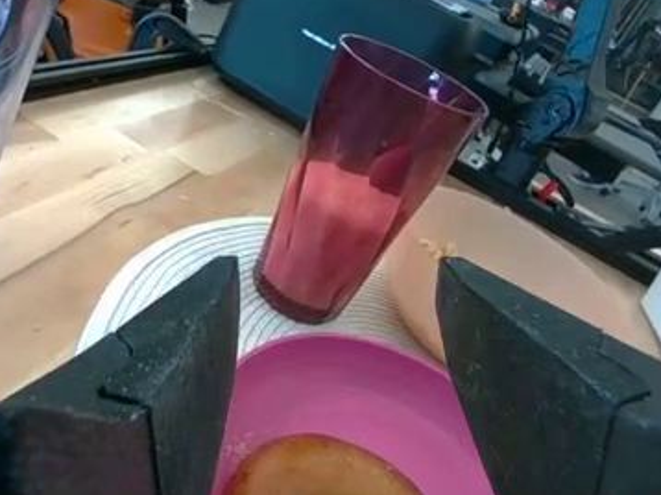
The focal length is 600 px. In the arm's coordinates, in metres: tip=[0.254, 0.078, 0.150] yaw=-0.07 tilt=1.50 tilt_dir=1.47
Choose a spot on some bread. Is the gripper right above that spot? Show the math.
Bread: at (307, 468)
Where the gripper would land: below the picture
Offset right in the picture ~ 0.060 m
Offset up in the picture ~ 0.086 m
Picture right, in the arm's axes = (cos(yaw), sin(yaw)) = (cos(-0.07), sin(-0.07)) = (0.998, -0.070)
Picture up, in the arm's axes = (-sin(yaw), cos(yaw)) = (0.070, 0.998)
Move = offset right * picture right + offset up * picture up = 0.060 * (0.998, -0.070) + 0.086 * (0.070, 0.998) = (0.066, 0.082) m
Target = tip + move = (0.254, 0.078) + (0.066, 0.082) = (0.320, 0.160) m
Distance to move = sqrt(0.066**2 + 0.082**2) = 0.105 m
Lined up (within 0.02 m)? 0.105 >= 0.02, so no
